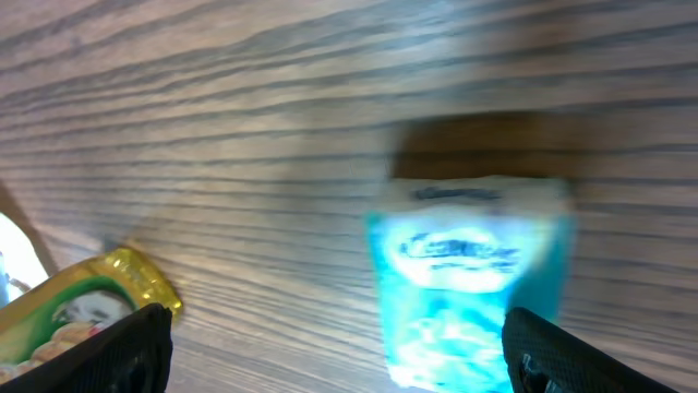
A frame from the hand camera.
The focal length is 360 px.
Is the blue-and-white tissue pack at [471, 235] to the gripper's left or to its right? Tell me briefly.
Relative to the end effector, the blue-and-white tissue pack at [471, 235] falls on the right.

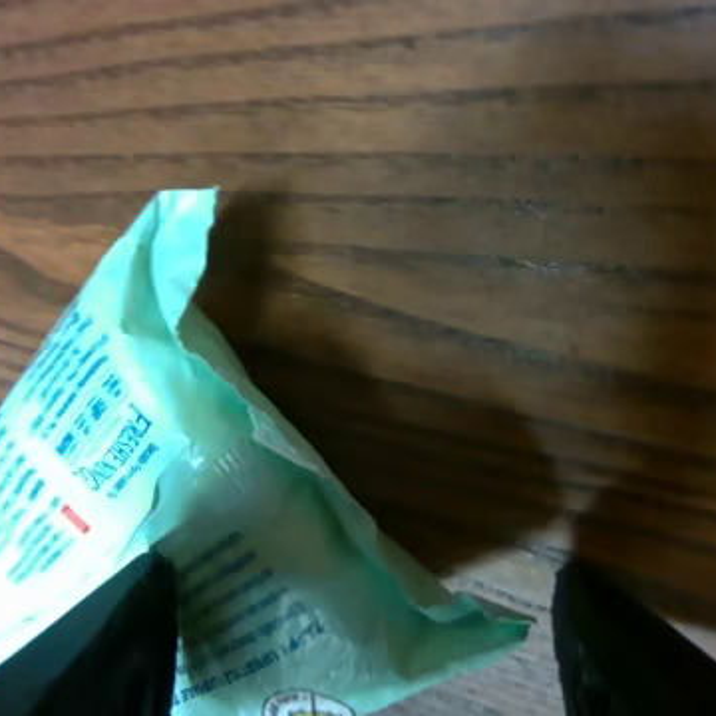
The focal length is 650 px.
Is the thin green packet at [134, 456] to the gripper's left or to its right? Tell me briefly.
Relative to the end effector, the thin green packet at [134, 456] falls on the left.

